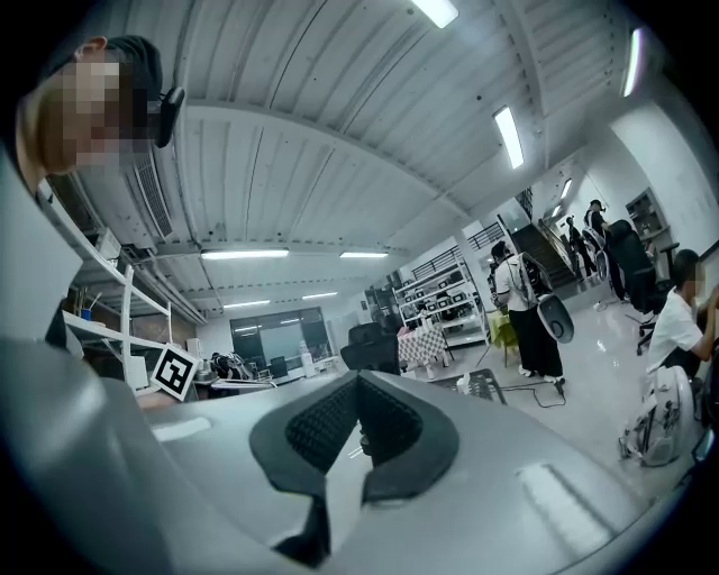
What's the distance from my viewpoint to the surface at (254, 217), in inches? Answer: 77.8 in
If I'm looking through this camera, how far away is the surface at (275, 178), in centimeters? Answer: 156.3 cm
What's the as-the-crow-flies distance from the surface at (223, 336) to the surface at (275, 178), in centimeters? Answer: 465.1 cm
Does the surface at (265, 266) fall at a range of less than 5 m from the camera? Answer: yes
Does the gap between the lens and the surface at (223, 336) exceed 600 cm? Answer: no
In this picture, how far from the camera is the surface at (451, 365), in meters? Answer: 2.708 m
